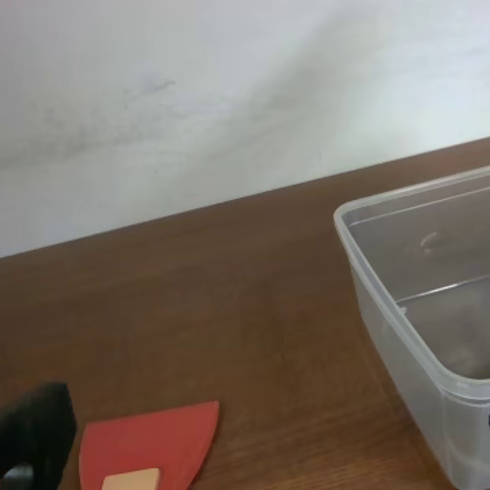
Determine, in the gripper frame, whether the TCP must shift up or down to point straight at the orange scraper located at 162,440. down
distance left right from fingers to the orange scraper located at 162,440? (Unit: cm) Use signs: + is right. -8.1
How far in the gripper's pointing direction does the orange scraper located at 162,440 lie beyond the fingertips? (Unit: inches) 5.3
